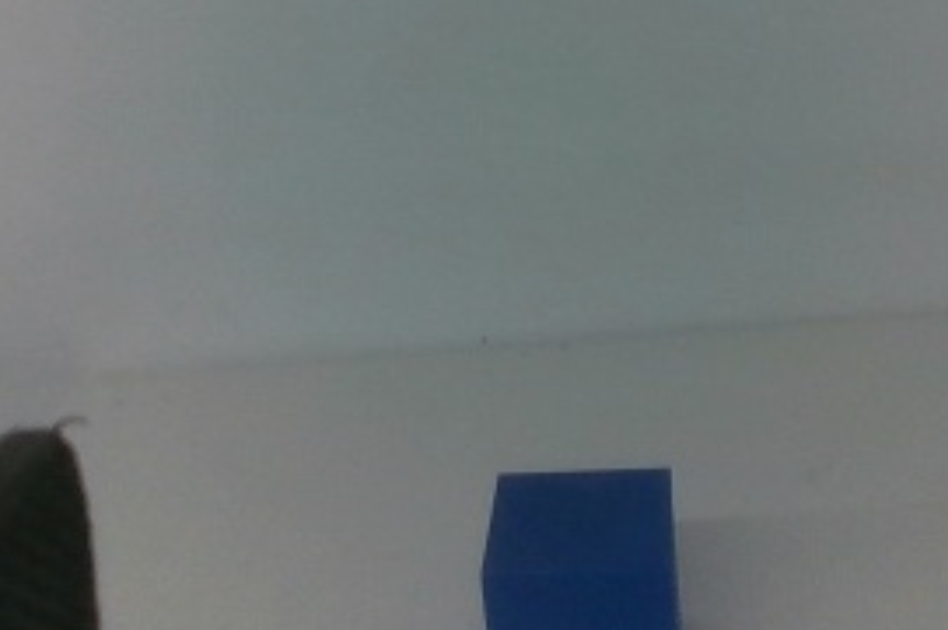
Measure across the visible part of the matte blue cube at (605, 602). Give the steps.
Real size ≈ 5.0 cm
Edge pixels: (484, 606), (676, 600)
Size in the image = √((676 − 484)² + (606 − 600)²) = 192 px
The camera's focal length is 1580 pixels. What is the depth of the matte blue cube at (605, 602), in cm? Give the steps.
Depth = focal length × real size / size in the image = 1580 × 5.0 / 192 = 41.1 cm
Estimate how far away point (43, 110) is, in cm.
62.9
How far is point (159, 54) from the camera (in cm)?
62.2
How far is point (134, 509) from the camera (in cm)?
56.7
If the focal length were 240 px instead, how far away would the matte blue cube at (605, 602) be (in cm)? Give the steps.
Depth = focal length × real size / size in the image = 240 × 5.0 / 192 = 6.2 cm
